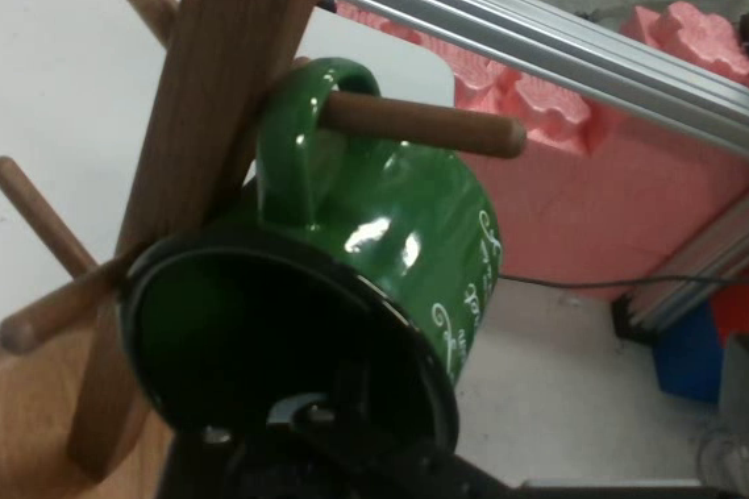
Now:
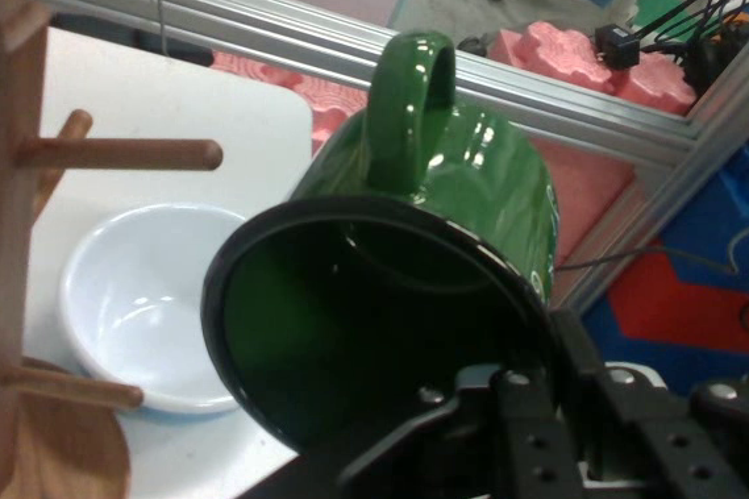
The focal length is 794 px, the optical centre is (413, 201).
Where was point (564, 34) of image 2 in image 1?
[706, 19]
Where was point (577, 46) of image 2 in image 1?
[720, 33]
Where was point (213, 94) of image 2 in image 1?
[354, 46]
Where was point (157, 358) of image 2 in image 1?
hidden
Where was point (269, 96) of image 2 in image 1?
[409, 55]
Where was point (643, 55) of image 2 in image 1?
out of view
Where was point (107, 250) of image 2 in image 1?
hidden
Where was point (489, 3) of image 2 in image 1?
out of view
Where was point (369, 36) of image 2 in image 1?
out of view
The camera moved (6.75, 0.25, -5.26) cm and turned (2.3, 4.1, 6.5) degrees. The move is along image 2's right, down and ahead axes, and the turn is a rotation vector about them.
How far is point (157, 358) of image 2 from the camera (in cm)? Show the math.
Match in image 1: hidden, so can't triangulate
Depth ≈ 50.4 cm
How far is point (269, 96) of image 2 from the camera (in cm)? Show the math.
Match in image 1: (409, 55)
Lens distortion: small
With the camera's turn undone = (409, 55) rotated by (-2.3, -4.1, -6.5) degrees = (338, 92)
Shift in x = 338 - 269 = 69 px
Pixels from centre = 338 - 413 = -75 px
Depth = (focal length · move right - pixels from centre · move ahead) / shift = (794 · 6.75 - (-75) · (-5.26)) / 69 = (5359.5 - 394.5) / 69 = 4965 / 69 = 72.0 cm
